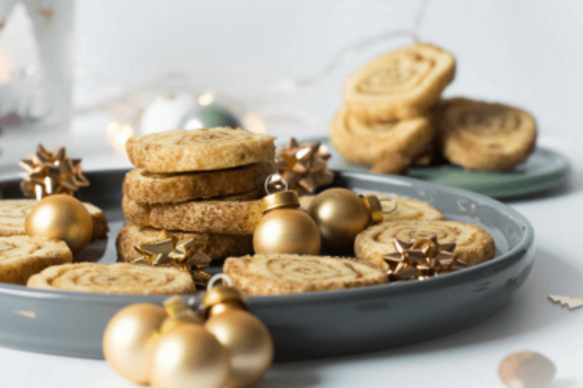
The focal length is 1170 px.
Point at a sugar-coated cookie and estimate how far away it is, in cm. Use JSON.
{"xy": [198, 150], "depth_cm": 45.9}
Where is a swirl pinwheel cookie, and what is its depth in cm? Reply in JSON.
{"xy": [113, 278], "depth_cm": 40.5}
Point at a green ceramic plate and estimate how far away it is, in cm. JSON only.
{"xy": [494, 183], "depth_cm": 60.0}
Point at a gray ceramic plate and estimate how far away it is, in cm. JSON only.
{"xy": [280, 311], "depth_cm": 37.2}
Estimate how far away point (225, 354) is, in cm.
35.5
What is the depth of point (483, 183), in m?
0.599
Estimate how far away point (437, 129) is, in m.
0.662
